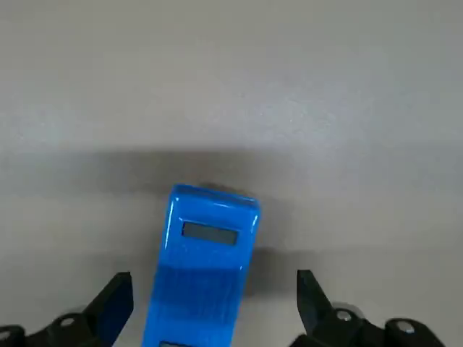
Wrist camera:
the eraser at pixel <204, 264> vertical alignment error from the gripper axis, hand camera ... 5 millimeters up
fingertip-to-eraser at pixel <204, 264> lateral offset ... 7 millimeters left
